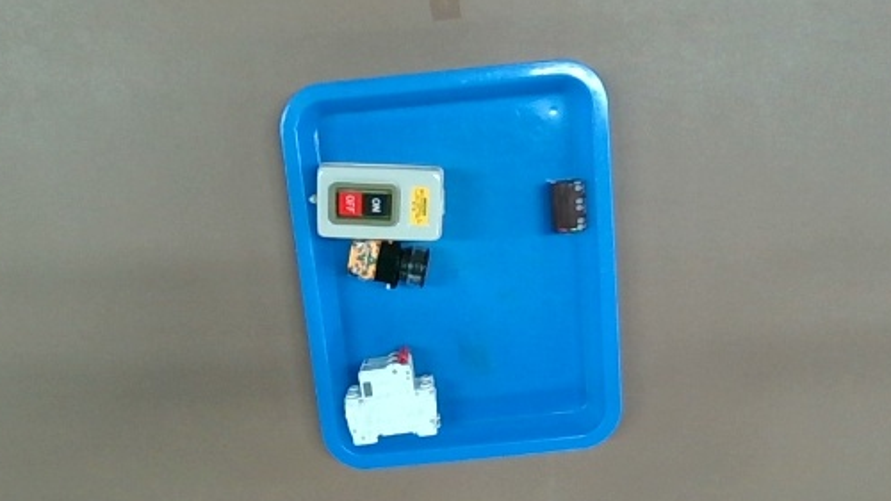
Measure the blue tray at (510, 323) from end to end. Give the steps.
True span: about 32.6 cm
Edges: (439, 73), (476, 456)
Apparent span = sqrt((476 - 439)^2 + (456 - 73)^2) = 385 px
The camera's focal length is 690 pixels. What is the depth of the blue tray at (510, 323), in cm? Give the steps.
Depth = focal length * true span / apparent span = 690 * 32.6 / 385 = 58.4 cm
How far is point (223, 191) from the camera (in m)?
0.587
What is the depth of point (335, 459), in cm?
64.1
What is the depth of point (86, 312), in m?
0.609
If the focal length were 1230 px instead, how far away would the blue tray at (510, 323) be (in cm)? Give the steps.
Depth = focal length * true span / apparent span = 1230 * 32.6 / 385 = 104.2 cm
